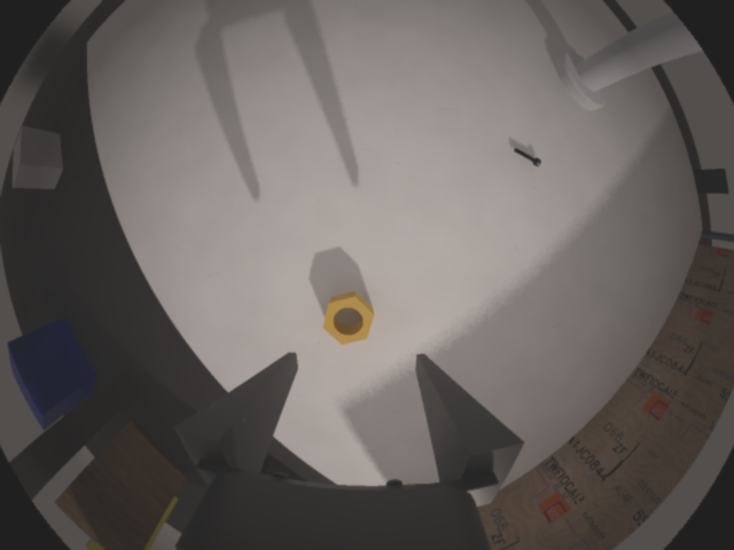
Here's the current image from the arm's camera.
Measured from the camera, the bolt seen at x=529, y=157 is 19.8 centimeters away.
The nut seen at x=343, y=330 appears at a camera distance of 21.4 centimeters.
The surface at x=247, y=29 appears at a camera distance of 16.6 centimeters.
The surface at x=133, y=248 appears at a camera distance of 20.4 centimeters.
The surface at x=312, y=379 has a depth from the camera of 23.5 centimeters.
Relative to the camera, the surface at x=161, y=117 sits at a depth of 17.9 centimeters.
